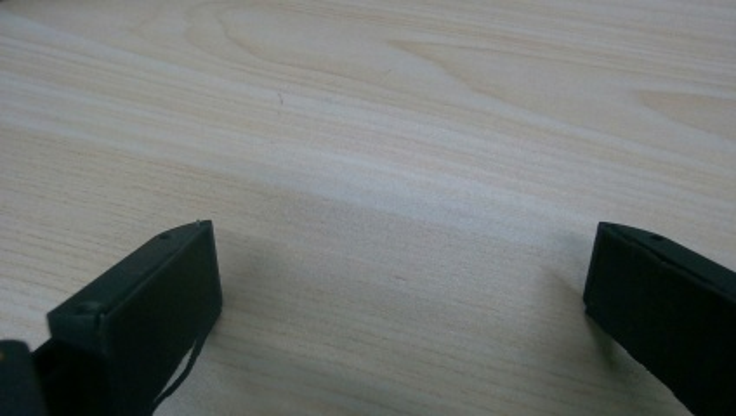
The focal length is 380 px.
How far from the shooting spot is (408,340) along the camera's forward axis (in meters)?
0.110

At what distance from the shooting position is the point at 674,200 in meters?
0.131

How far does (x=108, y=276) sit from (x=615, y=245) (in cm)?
9.8

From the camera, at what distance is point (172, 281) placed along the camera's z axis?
0.224ft

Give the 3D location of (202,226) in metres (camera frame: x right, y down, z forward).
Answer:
(-0.036, 0.004, 0.081)

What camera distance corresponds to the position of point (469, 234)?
125 mm

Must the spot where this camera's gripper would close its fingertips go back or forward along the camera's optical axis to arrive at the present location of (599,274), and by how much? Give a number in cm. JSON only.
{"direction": "back", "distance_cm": 2.7}

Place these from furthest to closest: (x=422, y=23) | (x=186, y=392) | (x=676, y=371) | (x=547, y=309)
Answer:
(x=422, y=23), (x=547, y=309), (x=186, y=392), (x=676, y=371)

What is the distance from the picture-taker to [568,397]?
103mm

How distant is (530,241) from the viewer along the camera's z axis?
0.407 feet

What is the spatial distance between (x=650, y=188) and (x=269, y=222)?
0.134m

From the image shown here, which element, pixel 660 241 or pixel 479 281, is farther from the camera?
pixel 479 281

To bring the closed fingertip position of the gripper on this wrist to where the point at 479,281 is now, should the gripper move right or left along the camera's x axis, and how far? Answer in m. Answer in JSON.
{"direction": "right", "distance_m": 0.026}

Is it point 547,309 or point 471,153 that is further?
point 471,153

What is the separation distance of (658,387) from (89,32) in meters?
0.248

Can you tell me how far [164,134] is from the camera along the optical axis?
145mm

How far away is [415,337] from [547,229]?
2.27 inches

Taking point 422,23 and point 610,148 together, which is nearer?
point 610,148

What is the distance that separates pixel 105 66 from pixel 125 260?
13.8 cm

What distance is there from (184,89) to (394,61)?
0.089 metres

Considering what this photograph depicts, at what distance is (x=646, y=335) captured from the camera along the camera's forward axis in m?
0.074

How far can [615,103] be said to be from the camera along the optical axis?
0.496 ft

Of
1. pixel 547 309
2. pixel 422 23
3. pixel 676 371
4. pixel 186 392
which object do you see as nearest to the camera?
pixel 676 371

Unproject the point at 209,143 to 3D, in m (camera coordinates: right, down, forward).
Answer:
(-0.060, -0.025, 0.143)

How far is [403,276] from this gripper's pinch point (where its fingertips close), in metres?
0.017

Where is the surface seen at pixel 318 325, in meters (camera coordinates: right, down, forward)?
(-0.015, 0.035, 0.113)

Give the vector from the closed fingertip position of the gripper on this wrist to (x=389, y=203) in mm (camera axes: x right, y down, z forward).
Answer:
(-1, -8, 18)
